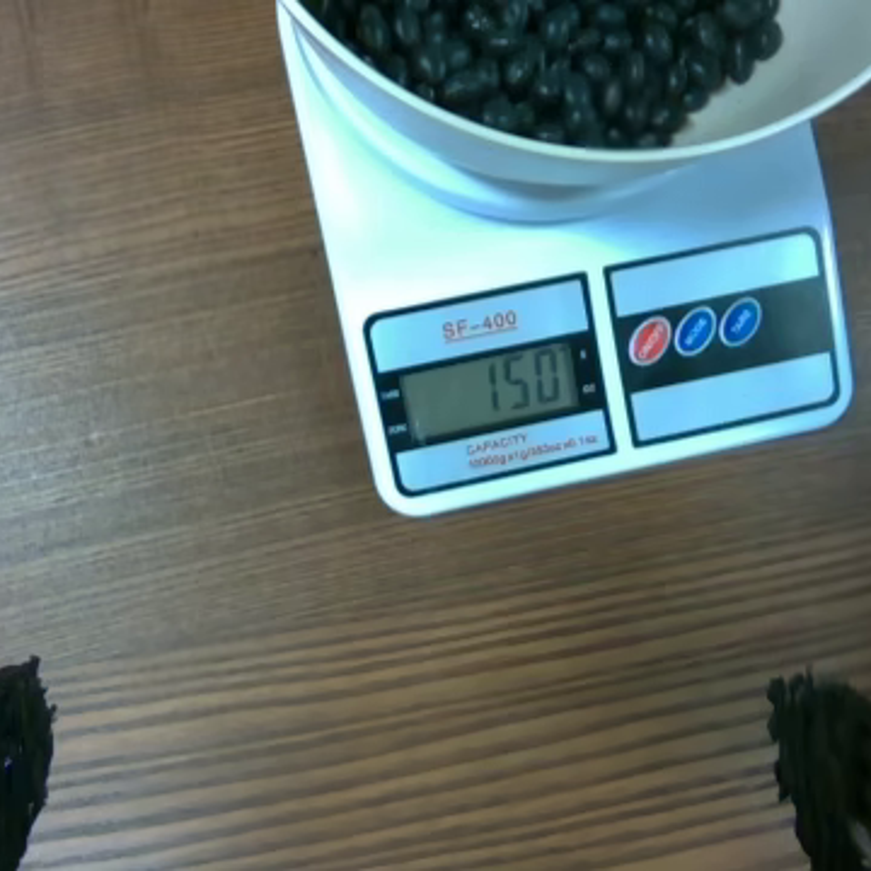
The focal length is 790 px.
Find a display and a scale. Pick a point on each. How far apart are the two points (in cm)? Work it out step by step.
Display: at (504, 388), depth ≈ 23.6 cm
Scale: at (593, 330), depth ≈ 23.5 cm
Offset across the image ≈ 3.2 cm
Depth offset = 23.6 − 23.5 = 0.1 cm
Distance = √(offset across the image² + depth offset²) = √(3.2² + 0.1²) = 3.2 cm
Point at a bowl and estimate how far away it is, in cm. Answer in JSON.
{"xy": [848, 52], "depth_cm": 17.3}
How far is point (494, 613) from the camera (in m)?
0.254
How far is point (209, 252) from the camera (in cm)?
24.9
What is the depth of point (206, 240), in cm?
24.9
